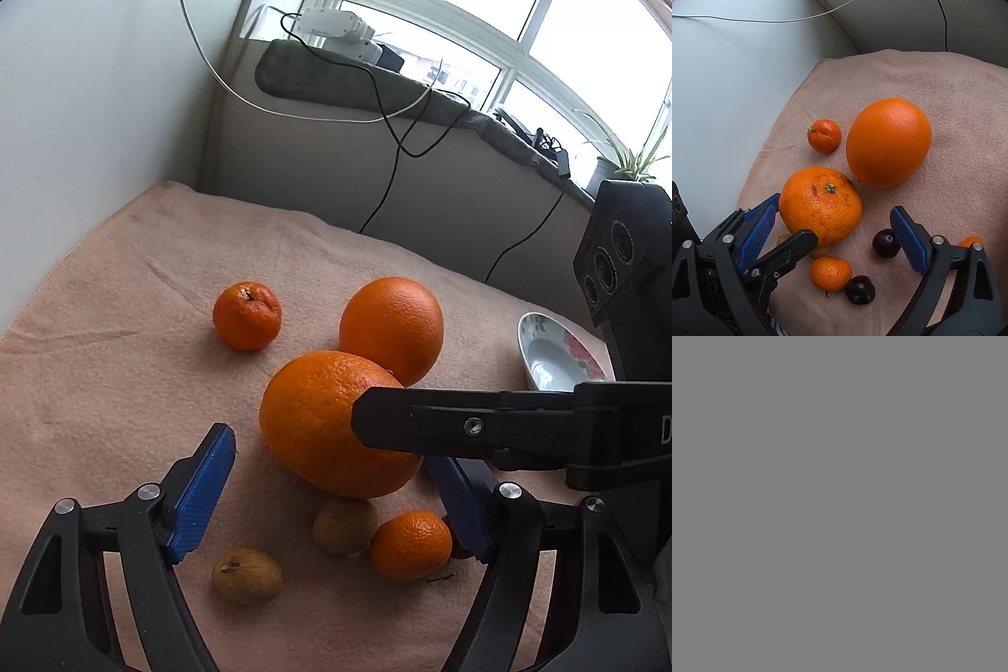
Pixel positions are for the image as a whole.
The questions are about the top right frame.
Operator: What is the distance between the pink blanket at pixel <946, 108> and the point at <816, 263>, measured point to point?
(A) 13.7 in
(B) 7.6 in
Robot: (B) 7.6 in
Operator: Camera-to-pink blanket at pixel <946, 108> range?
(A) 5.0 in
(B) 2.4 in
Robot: (A) 5.0 in
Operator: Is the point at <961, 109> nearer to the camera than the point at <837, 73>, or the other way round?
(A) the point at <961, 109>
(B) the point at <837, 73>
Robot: (A) the point at <961, 109>
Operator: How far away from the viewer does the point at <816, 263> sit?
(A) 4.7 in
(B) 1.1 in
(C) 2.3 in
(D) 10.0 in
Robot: (A) 4.7 in
